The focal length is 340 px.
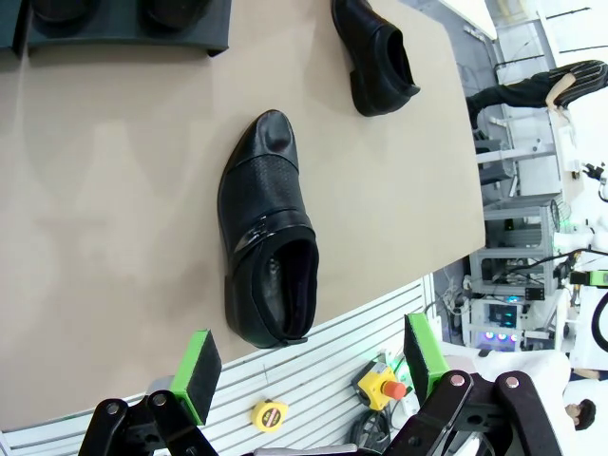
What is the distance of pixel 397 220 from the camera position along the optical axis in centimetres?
58.1

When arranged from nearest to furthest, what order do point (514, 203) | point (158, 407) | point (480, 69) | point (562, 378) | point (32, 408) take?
point (158, 407)
point (32, 408)
point (562, 378)
point (514, 203)
point (480, 69)

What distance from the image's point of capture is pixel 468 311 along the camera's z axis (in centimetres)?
249.4

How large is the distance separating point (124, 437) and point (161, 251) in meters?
0.286

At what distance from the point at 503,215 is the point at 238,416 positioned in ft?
7.174

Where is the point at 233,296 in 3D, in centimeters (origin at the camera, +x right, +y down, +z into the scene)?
(-7.5, 6.6, 35.4)

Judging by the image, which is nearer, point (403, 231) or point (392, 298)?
point (403, 231)

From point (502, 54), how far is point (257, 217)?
14.089 feet

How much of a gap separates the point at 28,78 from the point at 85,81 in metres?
0.067

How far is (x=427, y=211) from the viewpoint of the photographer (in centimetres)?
64.1

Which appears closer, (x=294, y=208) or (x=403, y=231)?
(x=294, y=208)

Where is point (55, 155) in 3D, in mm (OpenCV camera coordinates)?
(-249, -78, 276)

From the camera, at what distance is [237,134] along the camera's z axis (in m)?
0.403

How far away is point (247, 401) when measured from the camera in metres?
0.549

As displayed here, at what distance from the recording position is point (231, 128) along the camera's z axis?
1.306ft

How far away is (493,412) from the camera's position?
0.273ft

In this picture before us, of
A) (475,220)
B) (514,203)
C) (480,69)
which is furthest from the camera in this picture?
(480,69)

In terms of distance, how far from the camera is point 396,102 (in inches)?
19.28

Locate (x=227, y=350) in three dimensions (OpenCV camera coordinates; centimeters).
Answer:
(-9.1, 13.8, 38.8)

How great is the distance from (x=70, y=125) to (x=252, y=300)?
0.853 ft

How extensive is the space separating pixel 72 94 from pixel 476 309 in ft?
9.236

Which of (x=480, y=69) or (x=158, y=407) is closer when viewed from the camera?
(x=158, y=407)

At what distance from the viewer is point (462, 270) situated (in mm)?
2418
